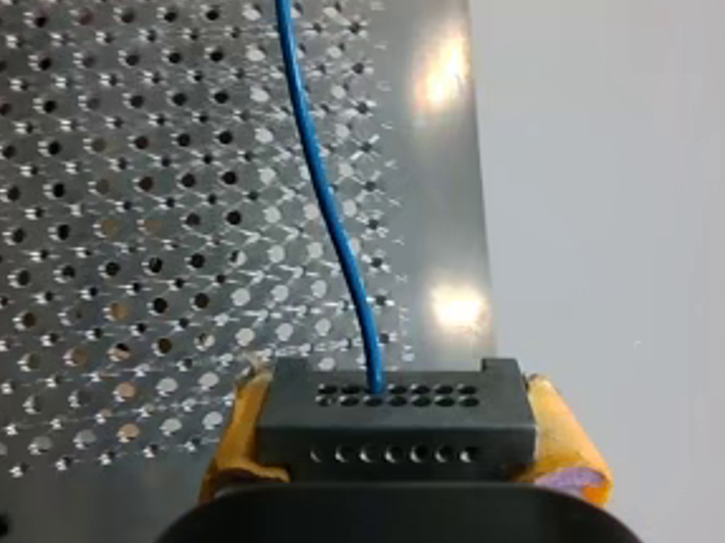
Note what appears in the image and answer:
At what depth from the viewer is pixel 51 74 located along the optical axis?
0.367 metres

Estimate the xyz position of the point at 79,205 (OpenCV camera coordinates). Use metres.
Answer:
(-0.135, -0.031, 0.370)

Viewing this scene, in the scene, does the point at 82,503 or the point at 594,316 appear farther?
the point at 594,316

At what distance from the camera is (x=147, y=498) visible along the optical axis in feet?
1.221

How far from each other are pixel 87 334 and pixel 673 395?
2.996ft

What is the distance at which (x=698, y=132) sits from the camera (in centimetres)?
106.9

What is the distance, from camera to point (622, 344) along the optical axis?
1.046 m

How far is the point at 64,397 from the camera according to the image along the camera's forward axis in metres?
0.366

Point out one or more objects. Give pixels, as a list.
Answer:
- connector (395, 407)

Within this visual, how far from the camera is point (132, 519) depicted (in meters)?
0.371

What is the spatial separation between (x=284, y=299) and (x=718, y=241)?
889mm

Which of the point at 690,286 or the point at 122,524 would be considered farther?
the point at 690,286

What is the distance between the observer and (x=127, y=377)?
37.1cm

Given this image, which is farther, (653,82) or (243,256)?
(653,82)

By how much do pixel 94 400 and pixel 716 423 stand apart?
3.175 ft

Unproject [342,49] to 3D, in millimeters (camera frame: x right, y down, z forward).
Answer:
(-10, -113, 393)

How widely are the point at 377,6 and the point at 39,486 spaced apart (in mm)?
289

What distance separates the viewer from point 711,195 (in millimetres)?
1077
